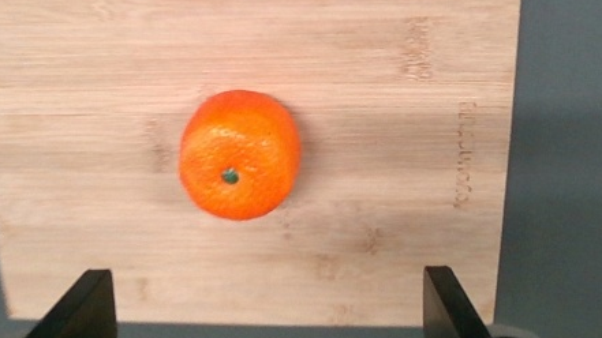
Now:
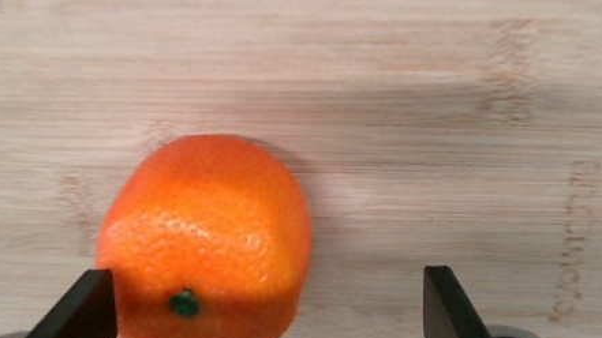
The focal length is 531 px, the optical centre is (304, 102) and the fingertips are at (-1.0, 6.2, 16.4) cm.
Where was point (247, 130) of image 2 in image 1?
[261, 88]
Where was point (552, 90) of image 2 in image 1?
[443, 59]
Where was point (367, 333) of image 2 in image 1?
[339, 218]
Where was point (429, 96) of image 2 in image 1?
[370, 64]
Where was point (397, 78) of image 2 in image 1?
[350, 54]
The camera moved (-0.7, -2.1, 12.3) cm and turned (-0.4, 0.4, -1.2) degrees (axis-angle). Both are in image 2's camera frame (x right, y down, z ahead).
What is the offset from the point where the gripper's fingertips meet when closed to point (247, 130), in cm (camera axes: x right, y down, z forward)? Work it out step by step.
In image 1: (261, 88)
Lens distortion: small
With the camera's turn undone = (261, 88) rotated by (0.4, -0.4, 1.2) degrees = (258, 83)
Disparity in y = 83 - 130 = -47 px
Pixels from centre = 83 - 102 = -19 px
Depth = (focal length * move down - pixels from centre * move ahead) / disparity = (531 * (-2.1) - (-19) * 12.3) / (-47) = (-1115.1 - (-233.7)) / (-47) = -881.4 / (-47) = 18.8 cm
Right of the camera = (x - centre x) * depth / focal length = (247 - 304) * 18.8 / 531 = -2.0 cm
Down from the camera = (y - centre y) * depth / focal length = (130 - 102) * 18.8 / 531 = 1.0 cm
From the fingertips = (right, down, depth) - fingertips = (-2.0, 1.0, 18.8) - (-1.0, 6.2, 16.4) = (-1.0, -5.2, 2.4) cm
Between the fingers? no
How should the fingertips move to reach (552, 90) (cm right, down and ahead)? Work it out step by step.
In image 1: (443, 59)
Lens distortion: small
With the camera's turn undone = (443, 59) rotated by (0.4, -0.4, 1.2) degrees = (440, 58)
Disparity in x = 440 - 552 = -112 px
Pixels from centre = 440 - 304 = 136 px
Depth = (focal length * move right - pixels from centre * move ahead) / disparity = (531 * (-0.7) - 136 * 12.3) / (-112) = (-371.7 - 1672.8) / (-112) = -2044.5 / (-112) = 18.3 cm
Right of the camera = (x - centre x) * depth / focal length = (552 - 304) * 18.3 / 531 = 8.5 cm
Down from the camera = (y - centre y) * depth / focal length = (90 - 102) * 18.3 / 531 = -0.4 cm
From the fingertips = (right, down, depth) - fingertips = (8.5, -0.4, 18.3) - (-1.0, 6.2, 16.4) = (9.5, -6.6, 1.9) cm
Between the fingers? no
